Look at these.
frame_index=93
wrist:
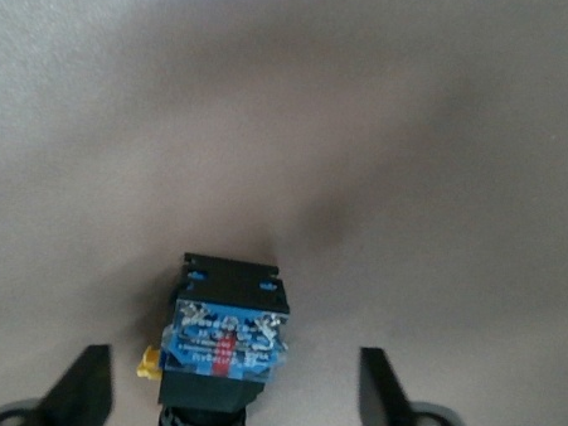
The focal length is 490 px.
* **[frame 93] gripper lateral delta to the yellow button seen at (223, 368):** Left: 0.003 m.
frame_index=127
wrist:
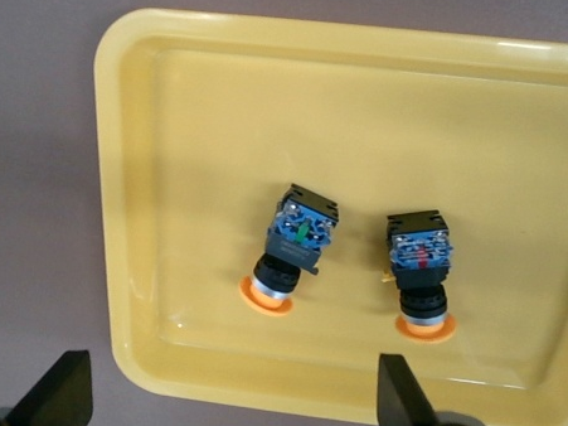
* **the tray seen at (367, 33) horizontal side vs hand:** Right.
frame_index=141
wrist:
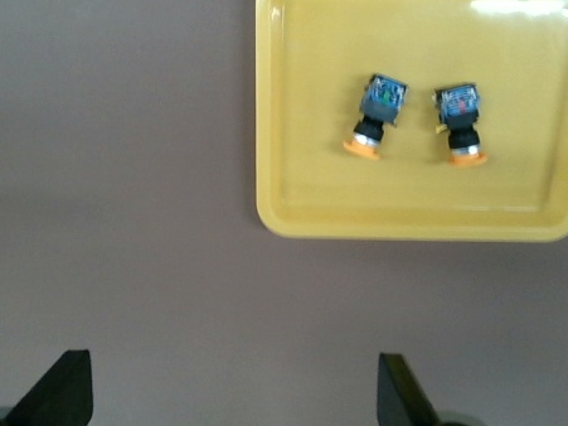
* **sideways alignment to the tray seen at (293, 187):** Right: 0.038 m.
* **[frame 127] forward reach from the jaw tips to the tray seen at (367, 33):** 0.099 m.
